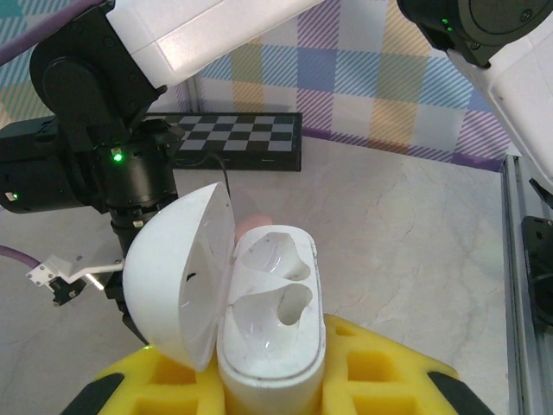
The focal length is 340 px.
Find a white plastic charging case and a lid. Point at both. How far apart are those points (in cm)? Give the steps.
White plastic charging case: pixel (196, 291), depth: about 6.2 cm
Lid: pixel (177, 271), depth: about 5.5 cm
Offset in the image plane: about 0.5 cm
Depth offset = 6.2 - 5.5 = 0.7 cm
Distance = sqrt(offset in the image plane^2 + depth offset^2) = sqrt(0.5^2 + 0.7^2) = 0.9 cm
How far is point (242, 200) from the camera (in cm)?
54.5
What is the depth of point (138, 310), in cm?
5.6
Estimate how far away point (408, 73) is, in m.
0.651
